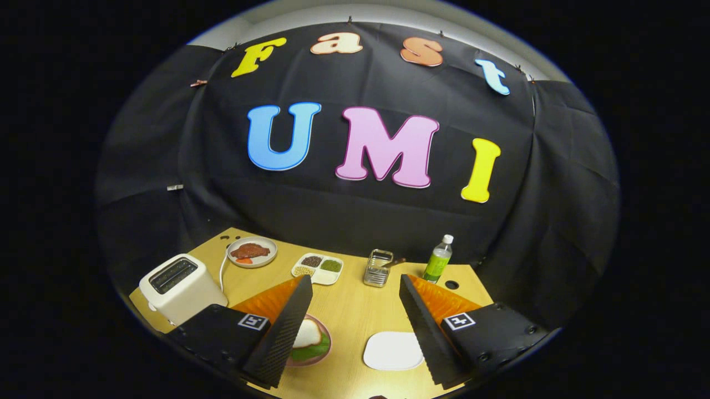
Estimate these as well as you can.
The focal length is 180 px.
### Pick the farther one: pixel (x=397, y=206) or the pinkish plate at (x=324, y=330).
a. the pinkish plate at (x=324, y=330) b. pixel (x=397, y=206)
b. pixel (x=397, y=206)

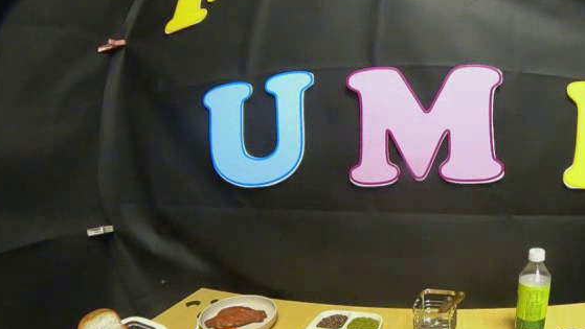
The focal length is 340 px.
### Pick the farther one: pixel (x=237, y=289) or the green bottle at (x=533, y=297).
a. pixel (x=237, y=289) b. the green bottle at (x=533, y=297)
a. pixel (x=237, y=289)

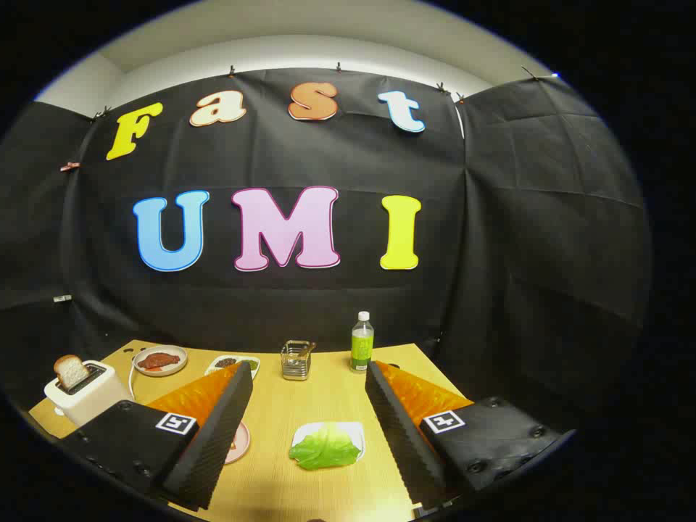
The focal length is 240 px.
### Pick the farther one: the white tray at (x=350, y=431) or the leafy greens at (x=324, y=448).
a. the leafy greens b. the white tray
b. the white tray

